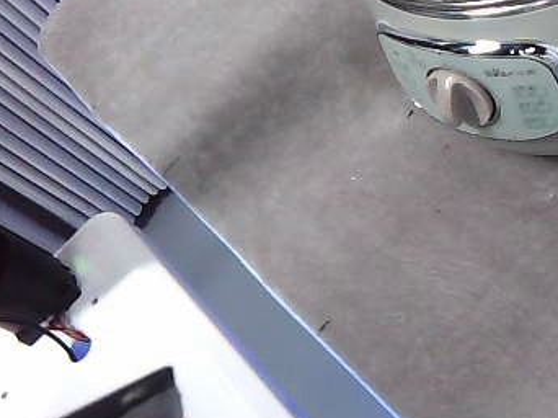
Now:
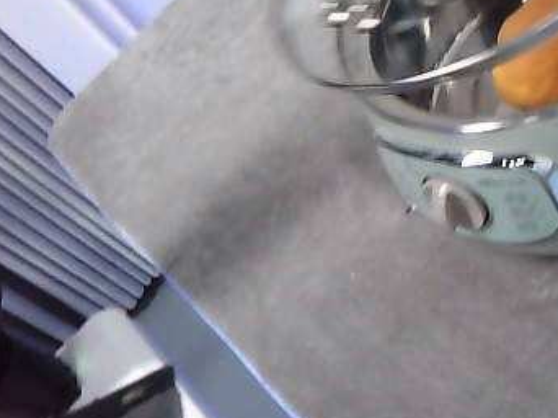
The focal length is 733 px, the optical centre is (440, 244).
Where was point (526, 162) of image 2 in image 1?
[536, 50]
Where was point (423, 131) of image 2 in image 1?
[428, 16]
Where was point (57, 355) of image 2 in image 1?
[56, 254]
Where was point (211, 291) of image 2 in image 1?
[209, 195]
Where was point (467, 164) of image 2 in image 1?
[474, 52]
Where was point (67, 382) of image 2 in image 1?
[66, 280]
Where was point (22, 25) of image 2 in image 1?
out of view
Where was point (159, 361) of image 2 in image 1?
[158, 263]
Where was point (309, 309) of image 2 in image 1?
[309, 212]
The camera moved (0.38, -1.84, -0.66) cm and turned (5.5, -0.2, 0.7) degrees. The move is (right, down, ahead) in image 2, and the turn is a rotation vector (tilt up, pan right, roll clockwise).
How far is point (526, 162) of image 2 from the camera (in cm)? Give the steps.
Same point in image 1: (536, 50)
Lens distortion: small
Without the rotation = (536, 50) rotated by (-5.5, 0.2, -0.7) degrees = (535, 122)
Parallax in y = 122 - 162 = -40 px
Pixels from centre = 122 - 244 = -122 px
Depth = (focal length · move down - pixels from centre · move ahead) / parallax = (733 · (-1.84) - (-122) · (-0.66)) / (-40) = (-1348.72 - 80.52) / (-40) = -1429.24 / (-40) = 35.7 cm
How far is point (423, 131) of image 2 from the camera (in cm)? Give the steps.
Same point in image 1: (428, 16)
Lens distortion: small
Without the rotation = (428, 16) rotated by (-5.5, 0.2, -0.7) degrees = (429, 91)
Parallax in y = 91 - 131 = -40 px
Pixels from centre = 91 - 244 = -153 px
Depth = (focal length · move down - pixels from centre · move ahead) / parallax = (733 · (-1.84) - (-153) · (-0.66)) / (-40) = (-1348.72 - 100.98) / (-40) = -1449.7 / (-40) = 36.2 cm
